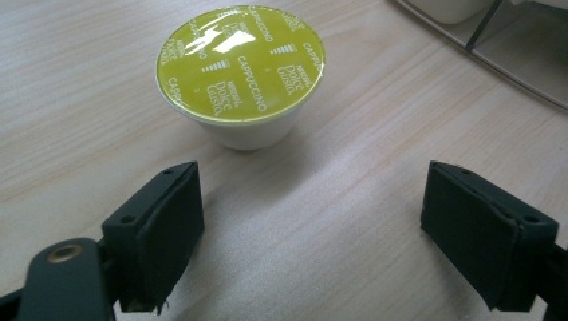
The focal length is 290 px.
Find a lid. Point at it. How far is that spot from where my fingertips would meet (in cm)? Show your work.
Where the fingertips would meet: at (308, 179), depth ≈ 11.4 cm
Lid: at (241, 59), depth ≈ 9.3 cm
Ahead = object depth - fingertip depth = 9.3 - 11.4 = -2.1 cm
Right of the fingertips ≈ -2.3 cm
Down from the fingertips ≈ -4.0 cm
Distance = √(ahead² + right² + down²) = √((-2.1)² + (-2.3)² + (-4.0)²) = 5.1 cm
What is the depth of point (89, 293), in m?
0.05
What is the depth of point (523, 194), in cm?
11.2
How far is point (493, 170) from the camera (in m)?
0.12
